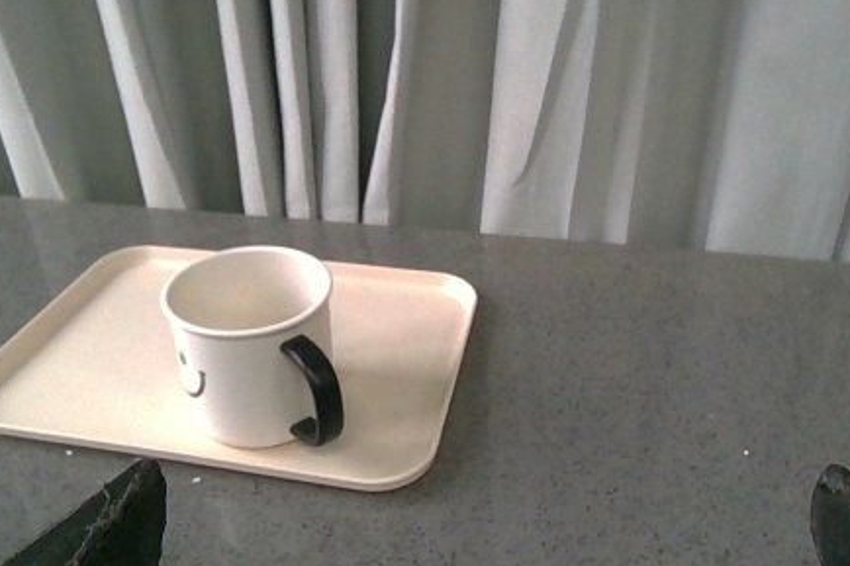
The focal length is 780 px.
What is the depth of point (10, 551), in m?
0.389
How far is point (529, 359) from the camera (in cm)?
52.4
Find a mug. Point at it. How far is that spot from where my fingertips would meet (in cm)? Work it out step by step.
Where the fingertips would meet: pixel (486, 486), depth ≈ 10.0 cm
Mug: pixel (249, 306), depth ≈ 48.6 cm
Ahead = object depth - fingertip depth = 48.6 - 10.0 = 38.6 cm
Right of the fingertips ≈ -11.7 cm
Down from the fingertips ≈ -2.5 cm
Straight-line distance = sqrt(ahead^2 + right^2 + down^2) = sqrt(38.6^2 + (-11.7)^2 + (-2.5)^2) = 40.4 cm
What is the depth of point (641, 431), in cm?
46.2
